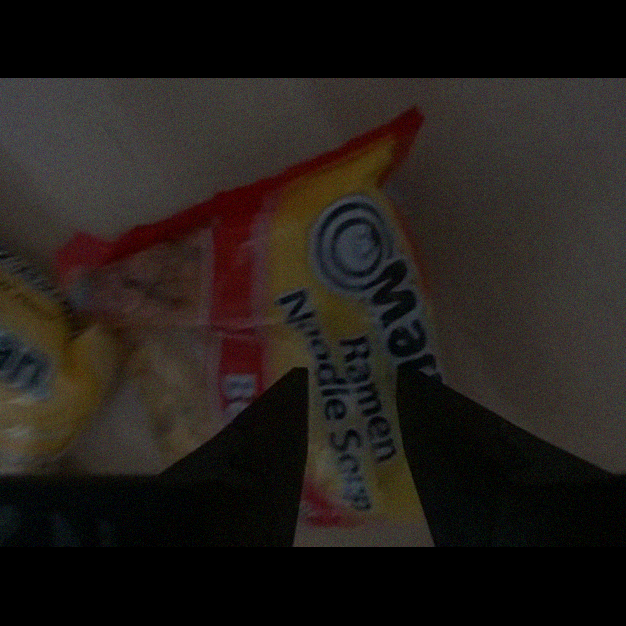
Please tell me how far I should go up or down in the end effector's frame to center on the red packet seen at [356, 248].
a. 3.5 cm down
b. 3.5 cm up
b
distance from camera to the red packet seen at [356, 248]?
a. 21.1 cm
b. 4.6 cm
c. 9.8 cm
c
